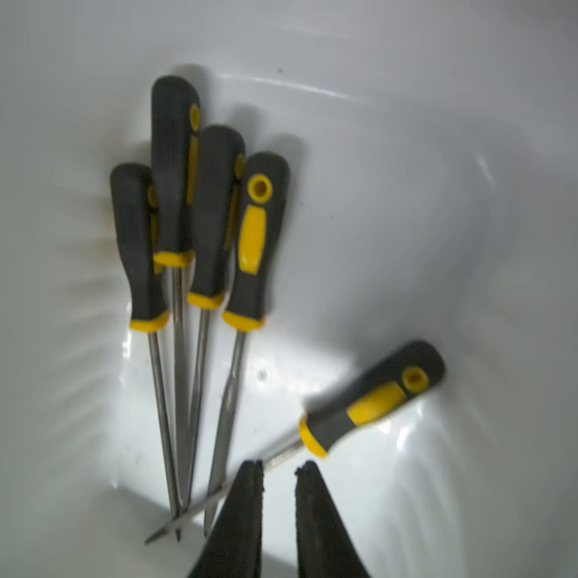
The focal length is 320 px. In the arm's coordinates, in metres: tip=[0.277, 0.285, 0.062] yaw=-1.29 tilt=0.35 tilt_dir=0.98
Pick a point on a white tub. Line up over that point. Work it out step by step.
White tub: at (524, 213)
Where the gripper would land: (311, 396)
Gap right in the image ≈ 0.071 m
Gap up in the image ≈ 0.071 m
Image right, in the arm's axes = (cos(yaw), sin(yaw)) = (cos(-1.29), sin(-1.29)) = (0.277, -0.961)
Image up, in the arm's axes = (-sin(yaw), cos(yaw)) = (0.961, 0.277)
Move = gap right × image right + gap up × image up = 0.071 × (0.277, -0.961) + 0.071 × (0.961, 0.277) = (0.088, -0.049) m
New position = tip + move = (0.277, 0.285) + (0.088, -0.049) = (0.365, 0.236) m
Distance to move = √(0.088² + (-0.049)²) = 0.101 m
Lined up already (within 0.02 m)? 0.101 ≥ 0.02, so no
